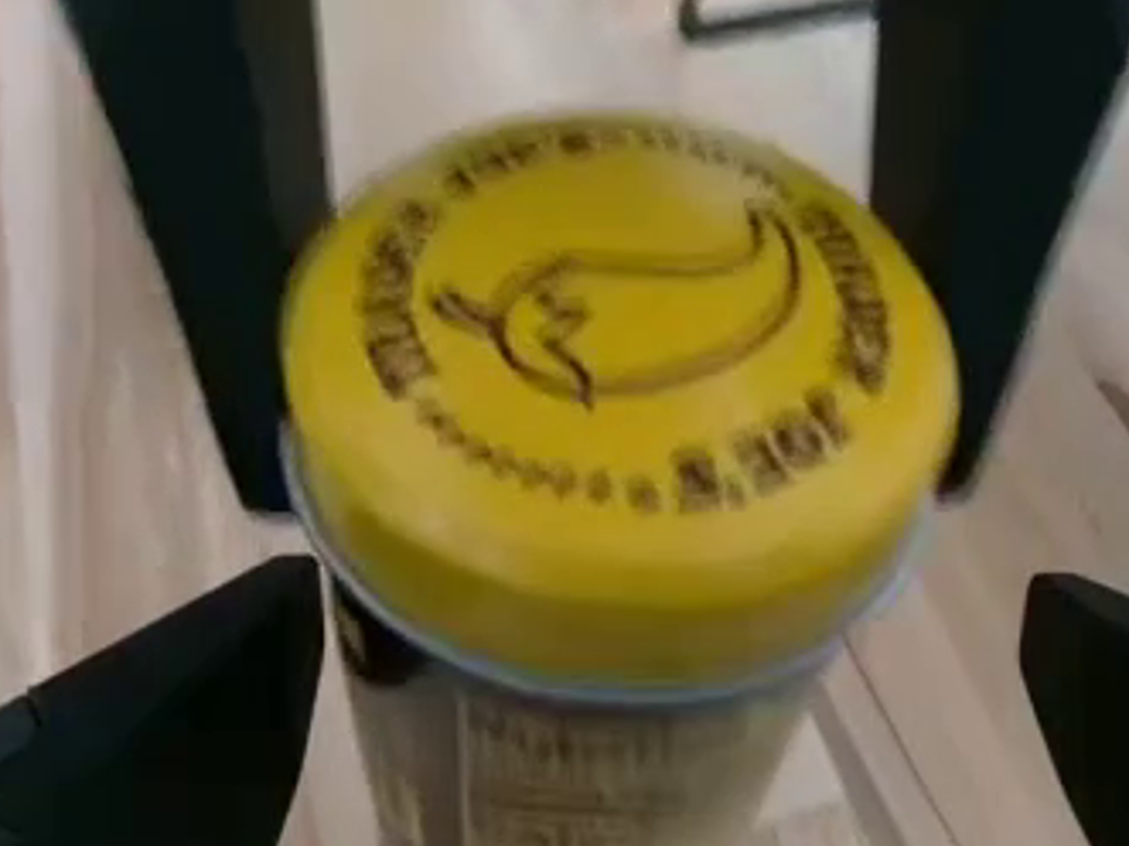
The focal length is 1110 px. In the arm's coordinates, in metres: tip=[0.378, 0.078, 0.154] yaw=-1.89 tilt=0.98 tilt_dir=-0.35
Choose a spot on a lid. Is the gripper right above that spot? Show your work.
Lid: pixel (619, 363)
Spot straight below the gripper: (682, 612)
Error right in the image ≈ -0.009 m
Error up in the image ≈ -0.003 m
Image right, in the arm's axes = (cos(yaw), sin(yaw)) = (cos(-1.89), sin(-1.89)) = (-0.314, -0.949)
Image up, in the arm's axes = (-sin(yaw), cos(yaw)) = (0.949, -0.314)
Move = error right × image right + error up × image up = -0.009 × (-0.314, -0.949) + (-0.003) × (0.949, -0.314) = (0.000, 0.009) m
Target = tip + move = (0.378, 0.078) + (0.000, 0.009) = (0.378, 0.087) m
Length of the move = √(0.000² + 0.009²) = 0.009 m
Lined up (within 0.02 m)? 0.009 < 0.02, so yes
